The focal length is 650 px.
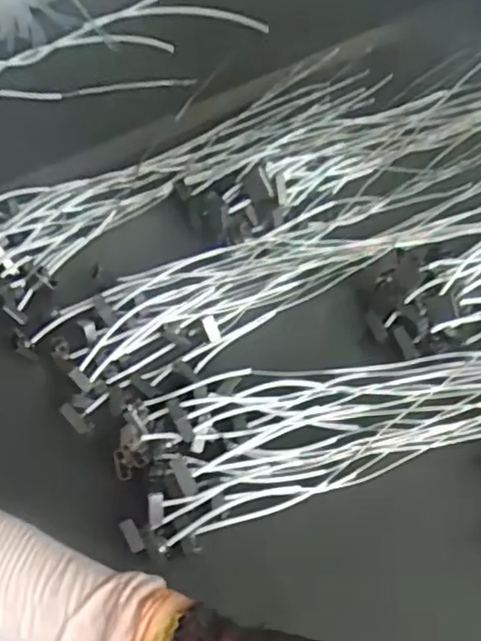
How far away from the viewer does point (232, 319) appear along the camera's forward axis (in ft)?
2.13

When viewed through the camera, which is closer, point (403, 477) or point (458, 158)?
point (403, 477)

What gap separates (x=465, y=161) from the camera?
33.91 inches

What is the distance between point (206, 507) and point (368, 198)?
16.86 inches

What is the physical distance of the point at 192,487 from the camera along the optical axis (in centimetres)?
52.2

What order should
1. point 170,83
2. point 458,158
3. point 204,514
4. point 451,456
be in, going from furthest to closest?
point 170,83 → point 458,158 → point 451,456 → point 204,514

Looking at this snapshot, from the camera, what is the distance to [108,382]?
2.017 ft

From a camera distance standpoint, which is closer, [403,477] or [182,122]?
[403,477]

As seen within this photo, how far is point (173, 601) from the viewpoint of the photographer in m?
0.34

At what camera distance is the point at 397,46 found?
3.334ft

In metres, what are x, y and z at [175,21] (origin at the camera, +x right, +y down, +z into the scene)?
(-0.100, -0.431, 1.059)

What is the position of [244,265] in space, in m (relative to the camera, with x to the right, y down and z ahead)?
(0.003, -0.051, 0.687)

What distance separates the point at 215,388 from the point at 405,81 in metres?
0.61

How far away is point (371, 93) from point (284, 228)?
34.2 centimetres

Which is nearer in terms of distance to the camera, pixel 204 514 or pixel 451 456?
pixel 204 514

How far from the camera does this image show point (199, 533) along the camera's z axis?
0.51m

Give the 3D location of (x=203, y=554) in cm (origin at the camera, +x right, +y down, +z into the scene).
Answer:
(-3.0, 19.4, 50.9)

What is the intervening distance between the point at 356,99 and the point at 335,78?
42 mm

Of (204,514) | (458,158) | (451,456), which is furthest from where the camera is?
(458,158)

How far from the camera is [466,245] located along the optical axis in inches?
29.01

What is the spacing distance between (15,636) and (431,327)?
46.4 cm

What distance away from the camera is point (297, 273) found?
27.35 inches

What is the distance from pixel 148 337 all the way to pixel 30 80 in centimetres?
48.0
